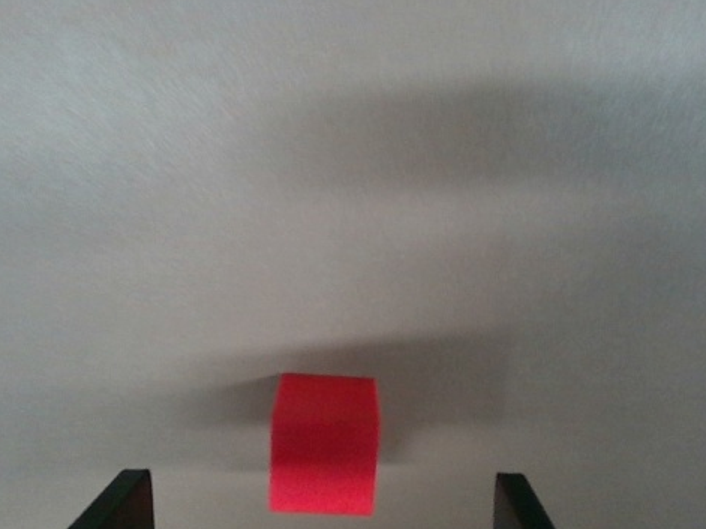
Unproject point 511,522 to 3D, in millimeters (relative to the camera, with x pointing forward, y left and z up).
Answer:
(128, -36, -58)

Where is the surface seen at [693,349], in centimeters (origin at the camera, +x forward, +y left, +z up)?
(19.2, -11.5, -2.9)

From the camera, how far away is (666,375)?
194 millimetres

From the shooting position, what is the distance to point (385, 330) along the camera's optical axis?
0.629ft

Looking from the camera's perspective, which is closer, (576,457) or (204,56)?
(204,56)

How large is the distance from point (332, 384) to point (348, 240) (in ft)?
0.158

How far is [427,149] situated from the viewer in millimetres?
178

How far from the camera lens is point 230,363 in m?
0.195

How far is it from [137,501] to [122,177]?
9.6 centimetres

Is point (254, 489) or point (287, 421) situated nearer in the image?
point (287, 421)

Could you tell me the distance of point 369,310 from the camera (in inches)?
7.48

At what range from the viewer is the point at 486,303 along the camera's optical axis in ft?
0.621

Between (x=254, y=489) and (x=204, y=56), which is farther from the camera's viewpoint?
(x=254, y=489)

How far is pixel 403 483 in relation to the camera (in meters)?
0.205

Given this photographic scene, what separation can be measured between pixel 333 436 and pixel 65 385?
9.6cm

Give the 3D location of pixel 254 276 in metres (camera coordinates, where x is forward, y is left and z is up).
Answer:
(0.188, 0.032, -0.004)

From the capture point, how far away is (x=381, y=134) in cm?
17.7

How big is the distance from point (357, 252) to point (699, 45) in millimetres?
118

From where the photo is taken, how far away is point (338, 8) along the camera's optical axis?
169mm

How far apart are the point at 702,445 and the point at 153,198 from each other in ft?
0.674

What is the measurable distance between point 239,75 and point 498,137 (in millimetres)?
80
